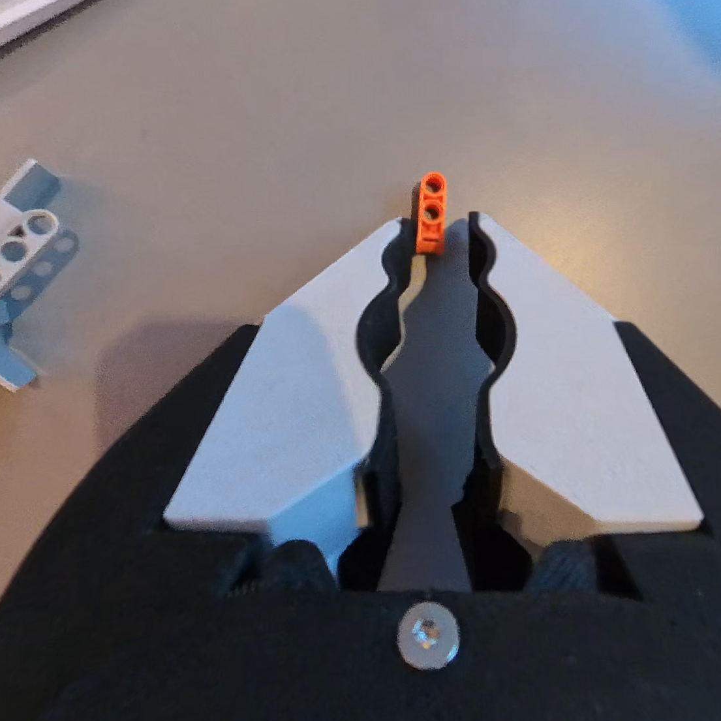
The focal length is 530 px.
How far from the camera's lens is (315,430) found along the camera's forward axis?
8.0cm

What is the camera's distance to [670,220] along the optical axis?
14.6cm

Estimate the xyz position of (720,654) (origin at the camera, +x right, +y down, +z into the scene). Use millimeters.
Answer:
(34, 27, 50)

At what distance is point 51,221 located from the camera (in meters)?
0.14

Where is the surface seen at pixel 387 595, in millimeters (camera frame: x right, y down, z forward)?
(4, 23, 59)

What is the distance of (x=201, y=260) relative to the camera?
15.5 cm

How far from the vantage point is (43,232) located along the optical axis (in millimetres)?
138

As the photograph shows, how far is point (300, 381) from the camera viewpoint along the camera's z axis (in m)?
0.09

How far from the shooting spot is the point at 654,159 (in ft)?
0.48

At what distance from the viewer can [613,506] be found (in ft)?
0.21

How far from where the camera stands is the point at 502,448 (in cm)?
7.3
